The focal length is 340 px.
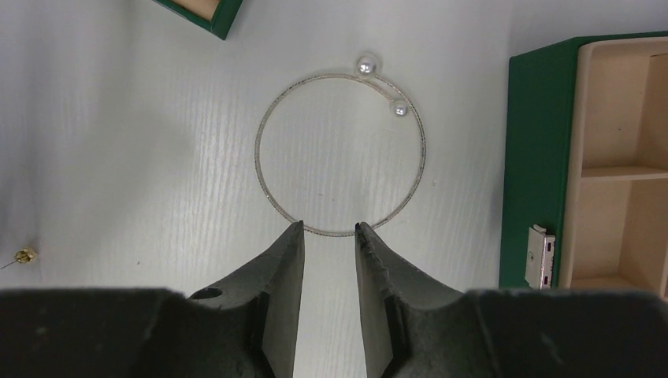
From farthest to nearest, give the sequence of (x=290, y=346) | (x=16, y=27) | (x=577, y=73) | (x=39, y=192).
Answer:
(x=39, y=192)
(x=16, y=27)
(x=577, y=73)
(x=290, y=346)

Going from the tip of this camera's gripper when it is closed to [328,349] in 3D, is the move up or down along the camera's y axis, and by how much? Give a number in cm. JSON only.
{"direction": "down", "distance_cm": 10.3}

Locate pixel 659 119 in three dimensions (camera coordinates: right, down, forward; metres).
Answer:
(0.200, -0.043, 0.207)

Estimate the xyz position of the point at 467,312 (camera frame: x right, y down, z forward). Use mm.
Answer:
(14, 12, 34)

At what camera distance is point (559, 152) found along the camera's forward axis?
6.69 inches

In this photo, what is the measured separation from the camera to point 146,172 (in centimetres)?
22.6

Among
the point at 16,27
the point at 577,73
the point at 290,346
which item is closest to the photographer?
the point at 290,346

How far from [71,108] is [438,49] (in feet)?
0.778

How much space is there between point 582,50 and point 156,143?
24.3cm

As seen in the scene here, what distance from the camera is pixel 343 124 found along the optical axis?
22.2 centimetres

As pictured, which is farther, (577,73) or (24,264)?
(24,264)

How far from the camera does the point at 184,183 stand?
8.98 inches

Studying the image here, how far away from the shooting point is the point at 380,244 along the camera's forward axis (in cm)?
11.4

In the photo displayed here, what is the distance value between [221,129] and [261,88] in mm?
37

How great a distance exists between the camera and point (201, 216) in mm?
233

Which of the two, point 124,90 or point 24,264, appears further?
point 24,264

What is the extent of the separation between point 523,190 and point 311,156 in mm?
133

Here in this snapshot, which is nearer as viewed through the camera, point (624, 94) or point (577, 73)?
point (577, 73)

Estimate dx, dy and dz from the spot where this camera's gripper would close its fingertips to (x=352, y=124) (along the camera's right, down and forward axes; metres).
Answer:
(0.015, -0.059, 0.072)

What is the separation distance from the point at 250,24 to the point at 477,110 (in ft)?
0.506

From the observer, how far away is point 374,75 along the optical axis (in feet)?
0.690

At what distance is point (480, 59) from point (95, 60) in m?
0.242

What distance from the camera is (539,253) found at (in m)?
0.185

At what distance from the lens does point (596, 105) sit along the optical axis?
21.6 centimetres

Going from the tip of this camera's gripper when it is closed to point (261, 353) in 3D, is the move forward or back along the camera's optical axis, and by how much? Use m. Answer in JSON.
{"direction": "back", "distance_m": 0.090}

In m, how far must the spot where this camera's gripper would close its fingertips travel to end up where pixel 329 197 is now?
0.083

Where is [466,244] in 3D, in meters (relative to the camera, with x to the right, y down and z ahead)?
(0.095, 0.038, 0.240)
